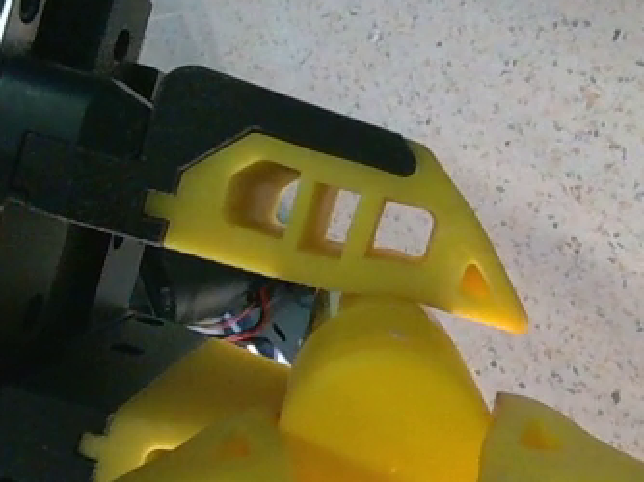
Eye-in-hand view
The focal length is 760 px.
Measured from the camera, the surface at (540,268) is 292 mm away.
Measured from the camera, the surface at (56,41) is 125 mm away.
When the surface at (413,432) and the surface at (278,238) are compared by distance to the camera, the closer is the surface at (413,432).
